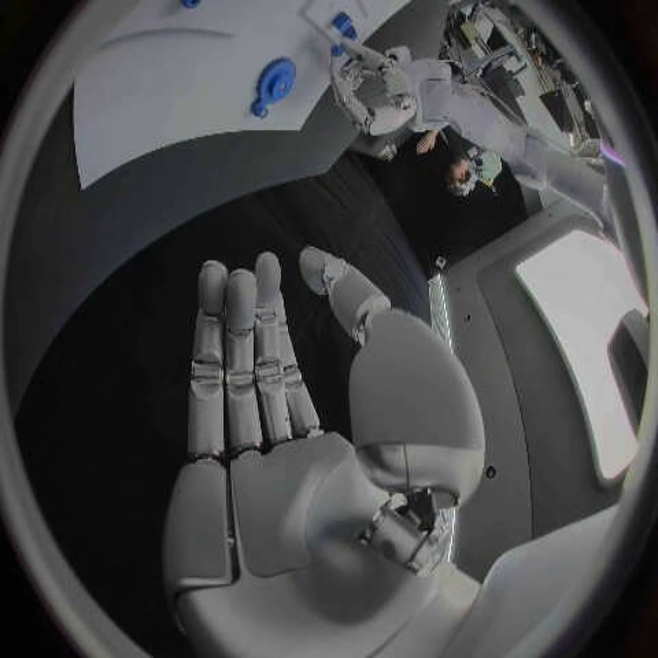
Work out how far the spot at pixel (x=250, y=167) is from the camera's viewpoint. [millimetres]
300mm
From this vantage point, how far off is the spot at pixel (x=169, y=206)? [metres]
0.193m
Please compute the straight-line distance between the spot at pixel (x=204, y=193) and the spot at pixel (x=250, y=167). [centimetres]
10.6cm
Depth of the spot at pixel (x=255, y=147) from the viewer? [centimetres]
26.2cm
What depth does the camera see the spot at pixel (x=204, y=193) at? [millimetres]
247mm
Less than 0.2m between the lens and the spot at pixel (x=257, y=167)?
no
